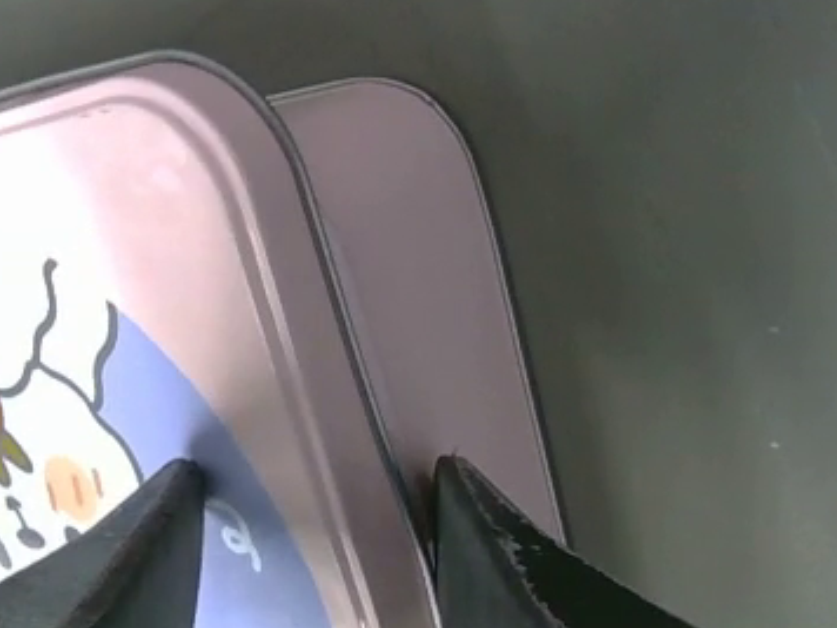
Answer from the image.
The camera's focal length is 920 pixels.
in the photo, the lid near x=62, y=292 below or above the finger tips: Above.
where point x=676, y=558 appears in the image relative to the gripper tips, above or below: Below.
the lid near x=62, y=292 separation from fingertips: 0.05 m.
